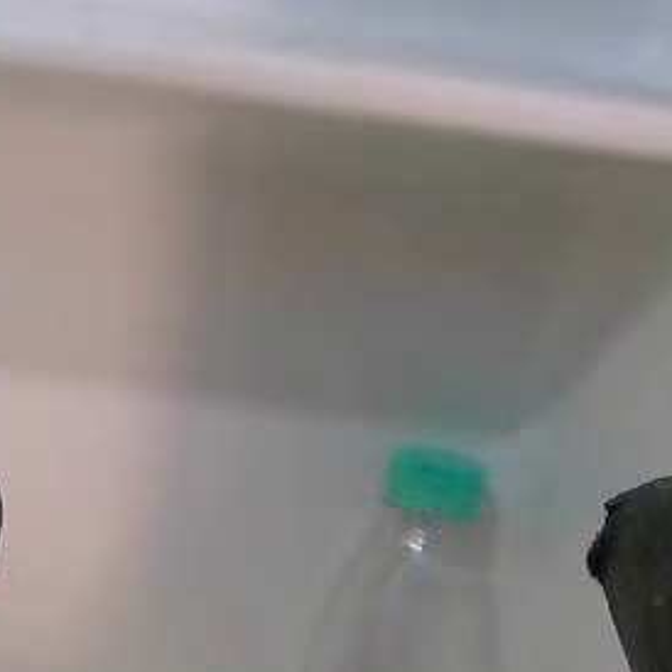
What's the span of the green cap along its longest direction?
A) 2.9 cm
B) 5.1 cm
A
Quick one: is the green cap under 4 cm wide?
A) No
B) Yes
B
